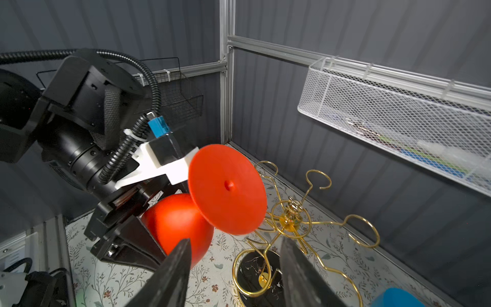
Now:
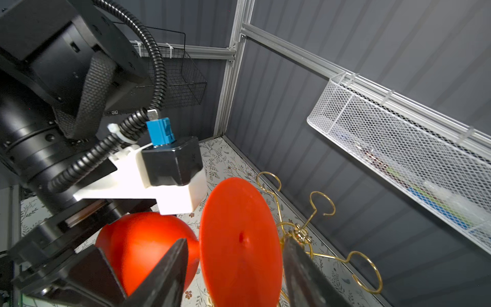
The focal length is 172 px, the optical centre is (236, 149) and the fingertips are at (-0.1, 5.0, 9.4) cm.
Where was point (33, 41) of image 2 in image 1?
[70, 91]
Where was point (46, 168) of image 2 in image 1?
[94, 174]
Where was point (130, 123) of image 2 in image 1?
[138, 126]
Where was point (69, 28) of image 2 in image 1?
[88, 75]
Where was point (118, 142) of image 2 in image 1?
[133, 141]
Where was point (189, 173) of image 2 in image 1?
[184, 150]
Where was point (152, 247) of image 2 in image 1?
[173, 214]
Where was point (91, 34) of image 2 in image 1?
[101, 75]
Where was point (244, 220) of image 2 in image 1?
[227, 172]
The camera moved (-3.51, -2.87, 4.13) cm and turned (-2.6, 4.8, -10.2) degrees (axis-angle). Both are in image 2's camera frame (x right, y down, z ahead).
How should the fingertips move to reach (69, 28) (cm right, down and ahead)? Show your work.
Same point in image 1: (88, 75)
Lens distortion: small
With the camera's turn undone = (88, 75) rotated by (2.6, -4.8, 10.2) degrees = (75, 30)
Disparity in x = 75 - 69 = 6 px, too small to triangulate
Estimated depth ≈ 10.5 cm
Right of the camera ≈ -10.2 cm
Down from the camera ≈ -7.0 cm
Offset = (right, down, depth) - fingertips = (-10.2, -7.0, 10.5) - (-0.1, 5.0, 9.4) = (-10.1, -12.0, 1.1) cm
Between the fingers? no
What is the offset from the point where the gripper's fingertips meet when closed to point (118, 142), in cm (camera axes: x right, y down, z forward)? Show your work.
Same point in image 1: (133, 141)
Lens distortion: small
With the camera's turn undone = (133, 141) rotated by (2.6, -4.8, 10.2) degrees = (116, 112)
Disparity in y = 112 - 142 = -30 px
Pixels from centre = 112 - 149 = -37 px
Depth = (focal length × move down - pixels from centre × move ahead) / disparity = (172 × (-2.87) - (-37) × 4.13) / (-30) = (-493.64 - (-152.81)) / (-30) = -340.83 / (-30) = 11.4 cm
Right of the camera = (x - centre x) × depth / focal length = (118 - 236) × 11.4 / 172 = -7.8 cm
Down from the camera = (y - centre y) × depth / focal length = (142 - 149) × 11.4 / 172 = -0.5 cm
Offset = (right, down, depth) - fingertips = (-7.8, -0.5, 11.4) - (-0.1, 5.0, 9.4) = (-7.7, -5.5, 2.0) cm
Between the fingers? no
